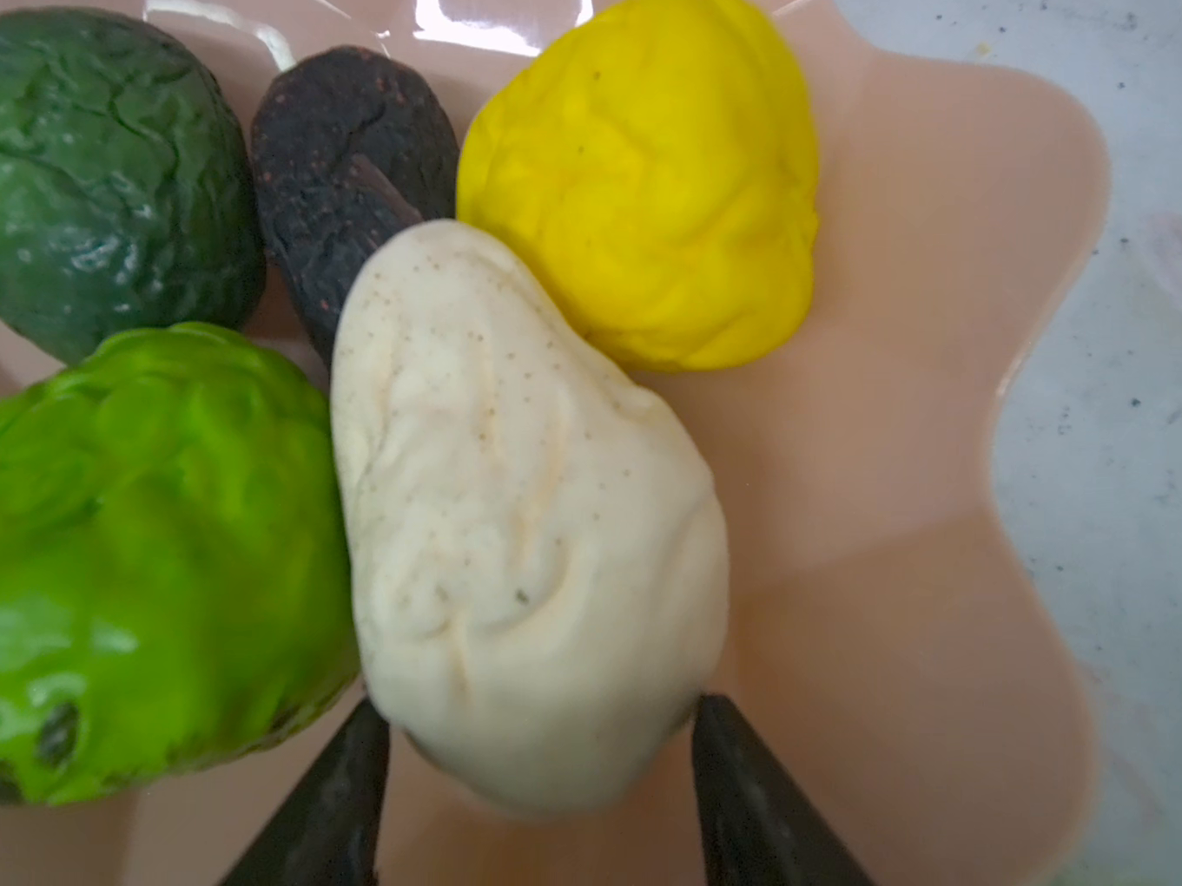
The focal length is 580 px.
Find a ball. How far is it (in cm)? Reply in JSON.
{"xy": [95, 556], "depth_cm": 7.5}
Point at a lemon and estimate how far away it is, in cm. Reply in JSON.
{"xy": [645, 178], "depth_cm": 9.0}
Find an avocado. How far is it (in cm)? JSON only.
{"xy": [99, 178], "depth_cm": 10.4}
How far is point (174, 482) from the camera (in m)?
0.084
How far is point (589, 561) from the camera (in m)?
0.074
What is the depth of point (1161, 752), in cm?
13.6
